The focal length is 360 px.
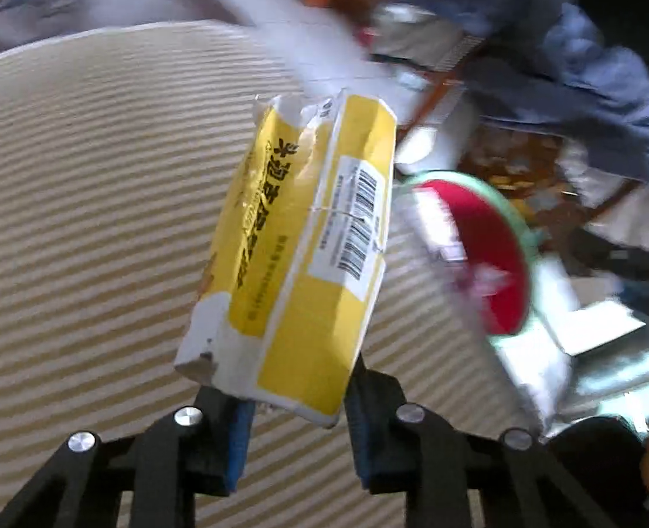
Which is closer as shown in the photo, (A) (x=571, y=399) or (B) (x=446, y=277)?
(B) (x=446, y=277)

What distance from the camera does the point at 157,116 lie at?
0.712 ft

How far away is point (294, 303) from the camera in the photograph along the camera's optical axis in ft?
0.280

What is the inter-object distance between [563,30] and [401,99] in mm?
1575

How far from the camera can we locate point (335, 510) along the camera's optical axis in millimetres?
153

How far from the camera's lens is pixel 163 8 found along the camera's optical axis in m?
0.285

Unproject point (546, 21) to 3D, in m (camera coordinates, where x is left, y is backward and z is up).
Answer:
(-0.343, -0.374, 0.359)

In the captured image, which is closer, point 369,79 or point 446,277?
point 446,277

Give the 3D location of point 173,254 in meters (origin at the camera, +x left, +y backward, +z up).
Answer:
(0.081, -0.181, 0.005)

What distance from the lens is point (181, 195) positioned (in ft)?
0.652

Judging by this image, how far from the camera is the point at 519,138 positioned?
543 mm

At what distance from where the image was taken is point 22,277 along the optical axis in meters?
0.139

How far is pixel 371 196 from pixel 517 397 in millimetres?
214

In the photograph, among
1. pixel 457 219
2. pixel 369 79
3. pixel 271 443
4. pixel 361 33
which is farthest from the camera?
pixel 361 33

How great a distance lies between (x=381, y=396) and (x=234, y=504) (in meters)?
0.108

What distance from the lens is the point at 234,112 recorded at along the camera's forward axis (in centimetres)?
24.5

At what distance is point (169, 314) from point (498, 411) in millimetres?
216

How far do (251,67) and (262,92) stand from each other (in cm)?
3.7

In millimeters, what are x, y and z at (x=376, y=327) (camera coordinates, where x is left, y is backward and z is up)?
(-31, -211, -37)

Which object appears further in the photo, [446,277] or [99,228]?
[446,277]

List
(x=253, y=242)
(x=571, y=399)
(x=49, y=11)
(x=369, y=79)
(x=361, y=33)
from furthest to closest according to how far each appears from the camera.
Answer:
(x=361, y=33) > (x=369, y=79) > (x=571, y=399) > (x=49, y=11) > (x=253, y=242)

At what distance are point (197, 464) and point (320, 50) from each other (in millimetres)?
2109

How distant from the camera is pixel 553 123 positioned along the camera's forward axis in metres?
0.471
